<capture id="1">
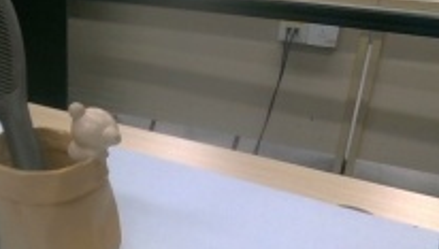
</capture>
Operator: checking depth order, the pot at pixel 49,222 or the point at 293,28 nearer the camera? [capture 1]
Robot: the pot at pixel 49,222
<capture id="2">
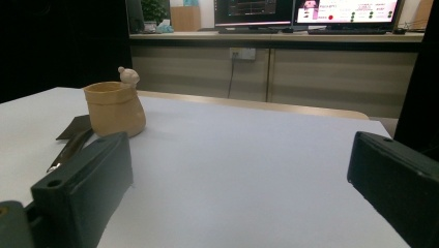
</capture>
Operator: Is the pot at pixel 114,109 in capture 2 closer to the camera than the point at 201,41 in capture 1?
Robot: yes
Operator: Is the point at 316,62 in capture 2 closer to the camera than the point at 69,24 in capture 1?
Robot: yes
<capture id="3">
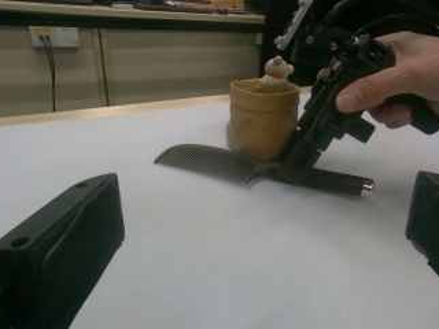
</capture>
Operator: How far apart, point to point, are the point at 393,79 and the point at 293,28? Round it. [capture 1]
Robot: 0.3 m
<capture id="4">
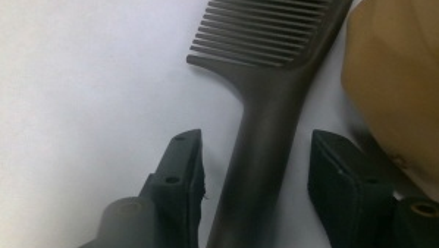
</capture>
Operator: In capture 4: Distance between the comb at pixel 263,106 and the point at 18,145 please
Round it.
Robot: 0.1 m
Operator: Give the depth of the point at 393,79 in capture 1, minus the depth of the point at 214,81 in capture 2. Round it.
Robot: -0.2 m
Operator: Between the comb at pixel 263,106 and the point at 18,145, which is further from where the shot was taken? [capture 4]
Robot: the point at 18,145
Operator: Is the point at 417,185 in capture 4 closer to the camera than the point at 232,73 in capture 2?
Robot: yes
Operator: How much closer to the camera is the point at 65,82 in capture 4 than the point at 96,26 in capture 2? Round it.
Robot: 1.1 m
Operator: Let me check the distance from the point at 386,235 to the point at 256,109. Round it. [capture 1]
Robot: 1.3 m
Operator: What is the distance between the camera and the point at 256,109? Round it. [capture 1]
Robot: 1.6 m
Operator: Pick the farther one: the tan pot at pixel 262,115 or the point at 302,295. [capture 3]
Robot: the tan pot at pixel 262,115
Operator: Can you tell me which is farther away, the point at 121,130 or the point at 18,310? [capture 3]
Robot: the point at 121,130
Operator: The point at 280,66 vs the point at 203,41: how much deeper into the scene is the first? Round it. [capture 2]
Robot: 0.3 m
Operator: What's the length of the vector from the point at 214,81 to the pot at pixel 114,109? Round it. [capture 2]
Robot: 1.4 m
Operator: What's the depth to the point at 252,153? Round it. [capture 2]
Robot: 0.3 m
